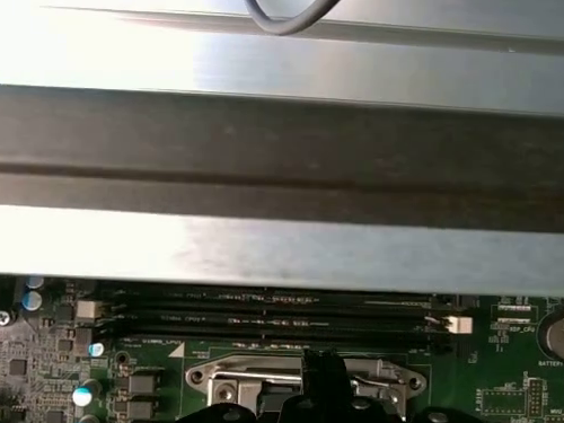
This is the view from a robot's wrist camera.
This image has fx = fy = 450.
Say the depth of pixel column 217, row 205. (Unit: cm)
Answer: 4.5
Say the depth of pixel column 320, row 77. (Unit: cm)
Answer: 23.0
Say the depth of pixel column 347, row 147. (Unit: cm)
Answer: 4.4
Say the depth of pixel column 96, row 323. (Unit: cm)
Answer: 18.0
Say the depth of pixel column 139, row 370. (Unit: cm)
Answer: 19.2
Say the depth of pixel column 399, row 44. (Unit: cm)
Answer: 23.1
